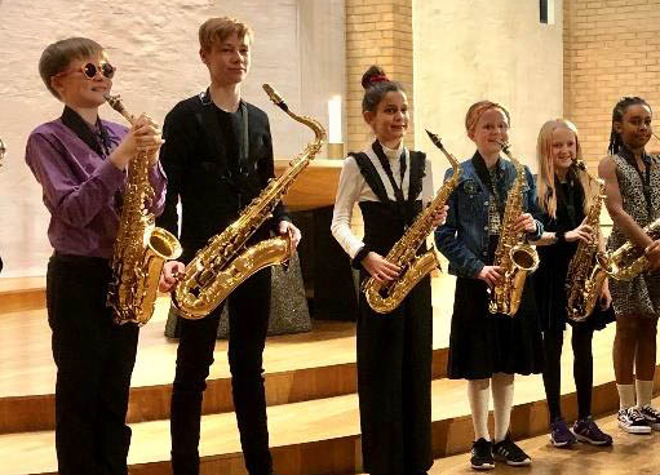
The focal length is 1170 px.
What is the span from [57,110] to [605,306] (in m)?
4.05

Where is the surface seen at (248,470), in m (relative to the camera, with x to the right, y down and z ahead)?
(-0.28, 0.80, 4.02)

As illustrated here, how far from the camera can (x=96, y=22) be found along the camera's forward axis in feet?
25.6

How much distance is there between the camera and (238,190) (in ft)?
12.6

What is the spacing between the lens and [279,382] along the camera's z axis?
5165mm

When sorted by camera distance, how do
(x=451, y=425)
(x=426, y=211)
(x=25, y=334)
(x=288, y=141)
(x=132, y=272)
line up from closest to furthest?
(x=132, y=272) < (x=426, y=211) < (x=451, y=425) < (x=25, y=334) < (x=288, y=141)

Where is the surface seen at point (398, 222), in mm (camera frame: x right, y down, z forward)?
(248, -53, 4279)

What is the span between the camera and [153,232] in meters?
3.38

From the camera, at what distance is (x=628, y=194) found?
5228 mm

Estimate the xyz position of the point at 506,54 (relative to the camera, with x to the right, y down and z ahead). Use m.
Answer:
(1.64, -1.69, 11.04)

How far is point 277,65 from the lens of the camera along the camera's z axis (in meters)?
8.87

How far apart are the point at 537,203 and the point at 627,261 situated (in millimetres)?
596

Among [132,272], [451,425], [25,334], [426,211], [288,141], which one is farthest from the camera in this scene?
[288,141]

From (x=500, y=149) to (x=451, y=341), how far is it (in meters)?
0.78

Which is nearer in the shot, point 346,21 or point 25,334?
point 25,334

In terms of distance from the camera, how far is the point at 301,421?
4852 millimetres

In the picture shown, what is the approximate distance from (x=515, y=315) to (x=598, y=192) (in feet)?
3.07

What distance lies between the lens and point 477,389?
4626 mm

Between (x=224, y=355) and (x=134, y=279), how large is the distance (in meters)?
2.31

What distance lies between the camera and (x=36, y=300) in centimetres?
730

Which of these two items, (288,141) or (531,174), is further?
(288,141)

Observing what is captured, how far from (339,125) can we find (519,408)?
4277 mm

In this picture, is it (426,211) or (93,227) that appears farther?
(426,211)
